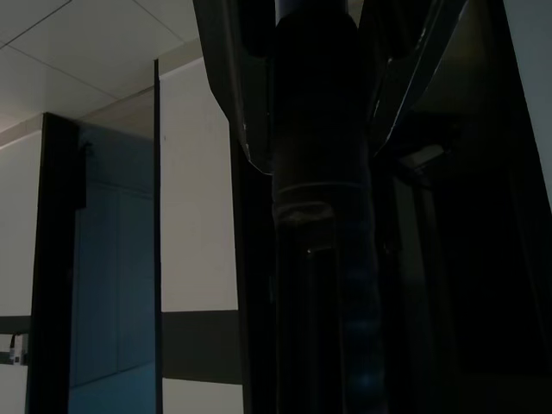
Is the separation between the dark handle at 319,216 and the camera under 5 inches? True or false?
True

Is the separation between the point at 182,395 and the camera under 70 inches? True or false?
True

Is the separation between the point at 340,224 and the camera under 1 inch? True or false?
False

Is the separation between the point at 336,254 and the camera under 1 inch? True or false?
False

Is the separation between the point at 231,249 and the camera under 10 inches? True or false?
False

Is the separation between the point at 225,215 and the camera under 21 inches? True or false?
False

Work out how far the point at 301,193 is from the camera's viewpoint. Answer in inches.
2.6

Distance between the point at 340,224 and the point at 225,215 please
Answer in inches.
31.1

